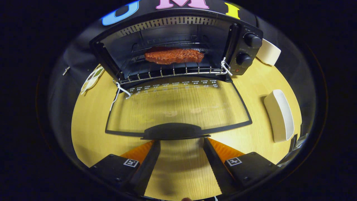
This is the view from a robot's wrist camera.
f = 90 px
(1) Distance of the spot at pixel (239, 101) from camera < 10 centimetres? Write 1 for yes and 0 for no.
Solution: 0
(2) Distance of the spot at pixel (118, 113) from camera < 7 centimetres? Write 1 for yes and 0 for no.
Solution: 0
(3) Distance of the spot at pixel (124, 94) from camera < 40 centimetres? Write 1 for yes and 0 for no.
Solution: 1
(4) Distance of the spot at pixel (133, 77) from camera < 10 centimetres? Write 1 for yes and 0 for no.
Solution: 0
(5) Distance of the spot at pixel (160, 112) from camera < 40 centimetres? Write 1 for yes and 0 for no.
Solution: 1
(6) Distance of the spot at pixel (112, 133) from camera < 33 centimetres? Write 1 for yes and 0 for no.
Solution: 1
